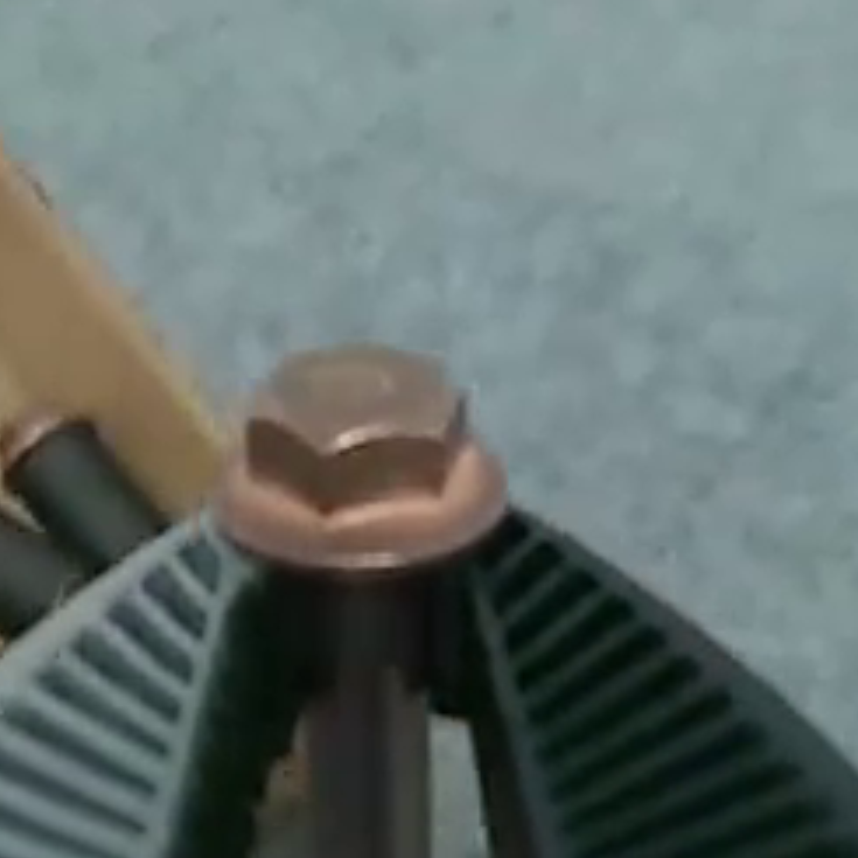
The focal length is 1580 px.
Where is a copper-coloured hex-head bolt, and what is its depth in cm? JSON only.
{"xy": [362, 474], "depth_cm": 11.4}
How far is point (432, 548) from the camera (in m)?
0.114
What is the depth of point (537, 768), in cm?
9.6
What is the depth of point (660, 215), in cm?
44.9
